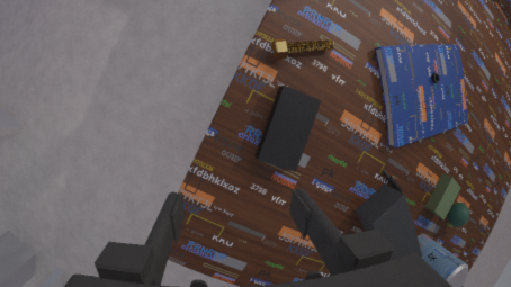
Prompt: Relative to the fingertips, is the bolt at x=284, y=47 or the block at x=444, y=196 nearer? Answer in a sentence.
Response: Comparing distances from the fingertips to the bolt at x=284, y=47 and to the block at x=444, y=196, the shorter one belongs to the bolt.

Prompt: I wonder which is closer to the gripper fingertips, the plug at x=392, y=181 or point x=284, y=248. Answer in a sentence.
Response: The fingertips lie closer to one of the plug at x=392, y=181 and point x=284, y=248: point x=284, y=248.

Prompt: lateral/vertical alignment correction for the nut at x=435, y=78
Answer in a sentence.
Response: To point right at the nut at x=435, y=78, I need to shift 27.4cm to the right and 10.1cm up.

Prompt: For alignment with the block at x=287, y=128, how should the TCP move sideways and vertically in the tool frame? Answer in a sentence.
Response: Aligning the claw with the block at x=287, y=128 in the gripper's frame takes 5.7cm to the right and 3.1cm up.

Prompt: lateral offset of the box at x=391, y=220 from the end effector's fingertips. Answer in a sentence.
Response: The horizontal offset in the image from the tool tip to the box at x=391, y=220 is 19.0cm to the right.

